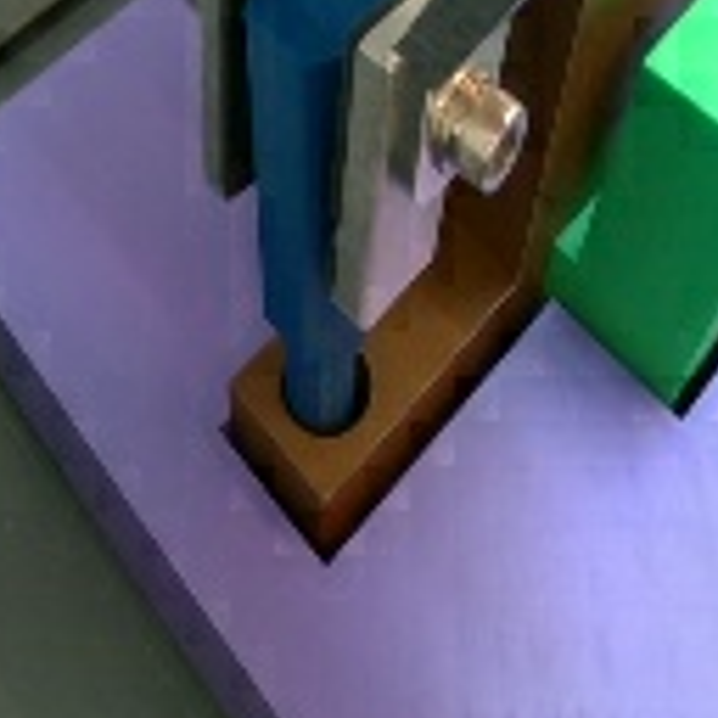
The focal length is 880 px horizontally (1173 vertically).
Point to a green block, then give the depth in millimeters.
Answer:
[698, 193], 172 millimeters

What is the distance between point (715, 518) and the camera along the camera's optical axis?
0.626 feet

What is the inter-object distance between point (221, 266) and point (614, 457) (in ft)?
0.31

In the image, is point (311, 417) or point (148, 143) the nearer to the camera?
point (311, 417)

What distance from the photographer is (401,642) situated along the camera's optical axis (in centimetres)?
17.5

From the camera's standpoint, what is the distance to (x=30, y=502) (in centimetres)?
23.9

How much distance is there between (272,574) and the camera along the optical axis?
0.587ft

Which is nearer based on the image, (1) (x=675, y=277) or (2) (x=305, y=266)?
(2) (x=305, y=266)

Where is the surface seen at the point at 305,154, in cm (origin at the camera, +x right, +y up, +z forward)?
(-0.8, 2.3, 13.3)

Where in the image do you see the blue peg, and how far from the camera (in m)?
(305, 176), 0.135 m

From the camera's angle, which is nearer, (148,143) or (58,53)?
(148,143)

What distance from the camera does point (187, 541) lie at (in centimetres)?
18.0

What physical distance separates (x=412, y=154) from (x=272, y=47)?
2.5 cm

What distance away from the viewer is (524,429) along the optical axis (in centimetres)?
19.7

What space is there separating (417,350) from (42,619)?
4.54 inches

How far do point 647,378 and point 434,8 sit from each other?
0.11 metres

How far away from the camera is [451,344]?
19.3 centimetres

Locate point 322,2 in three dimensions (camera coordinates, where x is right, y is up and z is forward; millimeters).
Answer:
(-5, 39, 128)

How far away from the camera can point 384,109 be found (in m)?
0.12
